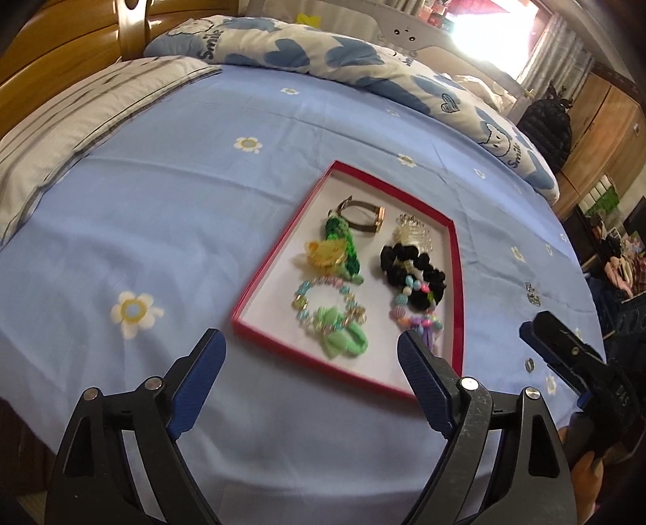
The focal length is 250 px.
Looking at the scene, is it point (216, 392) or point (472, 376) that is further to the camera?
point (472, 376)

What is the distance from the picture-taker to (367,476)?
0.143m

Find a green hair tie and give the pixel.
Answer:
[343,341]

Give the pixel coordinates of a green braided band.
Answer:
(345, 234)

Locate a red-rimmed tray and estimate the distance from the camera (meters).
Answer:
[279, 250], 0.238 meters

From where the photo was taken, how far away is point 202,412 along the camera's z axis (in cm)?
14.7

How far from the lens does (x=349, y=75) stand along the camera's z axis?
2.130 feet

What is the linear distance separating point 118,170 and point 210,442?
357 millimetres

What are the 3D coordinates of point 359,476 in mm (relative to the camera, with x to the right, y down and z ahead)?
(38, 167, 142)

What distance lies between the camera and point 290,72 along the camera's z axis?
0.647 meters

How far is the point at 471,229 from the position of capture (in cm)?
39.5

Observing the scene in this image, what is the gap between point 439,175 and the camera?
47.3 centimetres

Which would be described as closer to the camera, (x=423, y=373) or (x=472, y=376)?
(x=423, y=373)

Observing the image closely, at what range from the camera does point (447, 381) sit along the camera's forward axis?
71 millimetres

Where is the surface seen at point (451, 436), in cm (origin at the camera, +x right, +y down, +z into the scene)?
(4.2, 5.2, 5.4)

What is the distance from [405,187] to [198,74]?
24.08 inches

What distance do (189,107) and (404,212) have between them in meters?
0.465

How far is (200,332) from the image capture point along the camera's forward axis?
183mm

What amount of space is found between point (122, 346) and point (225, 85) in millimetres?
630

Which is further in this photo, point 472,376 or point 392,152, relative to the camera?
point 392,152

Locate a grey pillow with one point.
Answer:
(73, 129)

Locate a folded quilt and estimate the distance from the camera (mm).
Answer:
(323, 57), 604 mm
